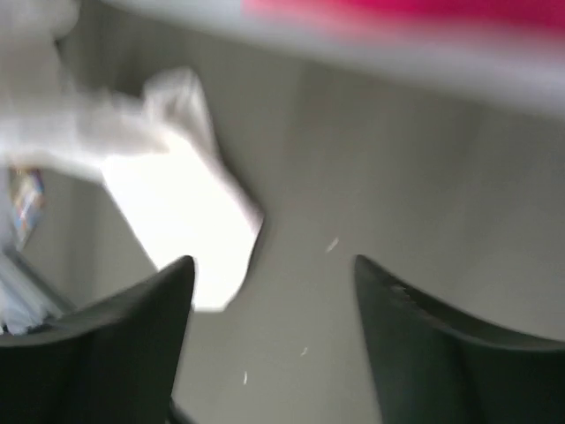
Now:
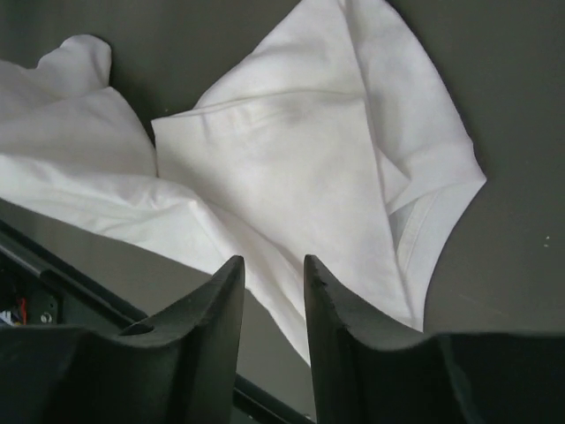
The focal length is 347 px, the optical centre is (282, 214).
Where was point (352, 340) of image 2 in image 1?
on the gripper
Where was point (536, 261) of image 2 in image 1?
out of view
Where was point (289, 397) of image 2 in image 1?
out of view
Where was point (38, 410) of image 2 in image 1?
on the gripper
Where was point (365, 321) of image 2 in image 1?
on the gripper
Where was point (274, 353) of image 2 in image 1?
out of view
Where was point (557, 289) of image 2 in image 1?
out of view
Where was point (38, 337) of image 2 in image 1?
on the gripper
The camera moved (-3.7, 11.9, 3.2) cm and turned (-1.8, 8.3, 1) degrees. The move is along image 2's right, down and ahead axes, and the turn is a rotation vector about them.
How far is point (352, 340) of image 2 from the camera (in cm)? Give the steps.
Same point in image 1: it moves with the camera, so can't triangulate
Estimated depth ≈ 6.4 cm
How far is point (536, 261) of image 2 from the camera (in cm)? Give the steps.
Same point in image 1: out of view, so can't triangulate
Estimated depth ≈ 22.1 cm
